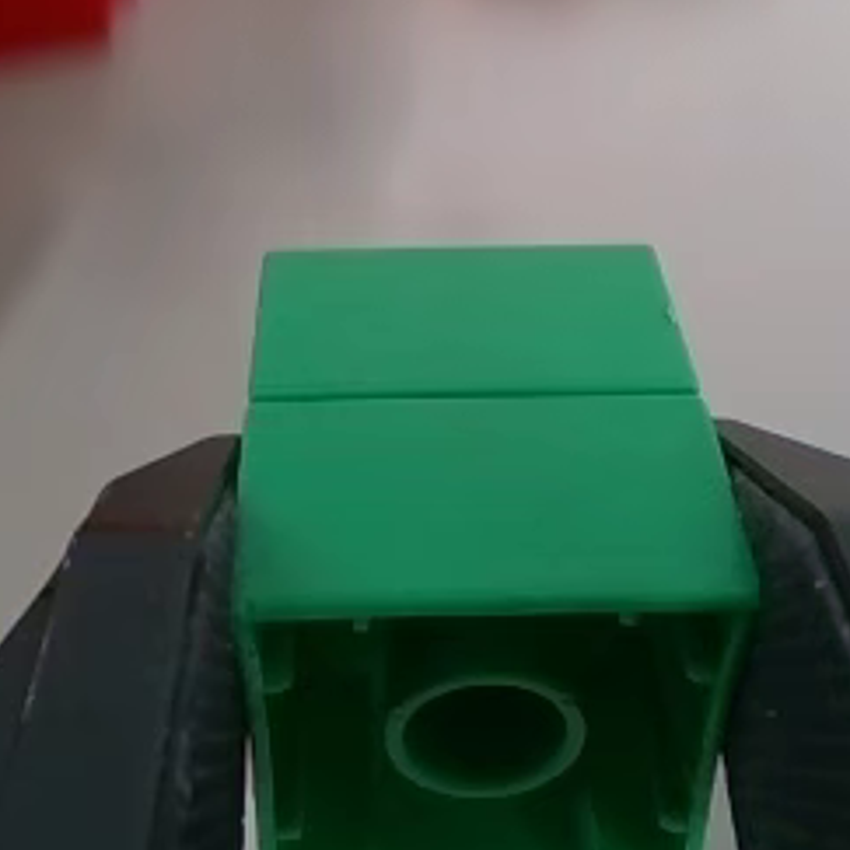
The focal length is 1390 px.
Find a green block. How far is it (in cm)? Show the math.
Location: (365, 320)
Endpoints: (255, 326), (672, 319)
Apparent size = √((672 - 255)² + (326 - 319)²) = 417 px
Real size ≈ 3.1 cm
Distance = focal length · real size / apparent size = 1390 · 3.1 / 417 = 10.3 cm
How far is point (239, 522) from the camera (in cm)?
8.5
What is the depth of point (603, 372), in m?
0.10
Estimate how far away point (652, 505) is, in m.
0.09
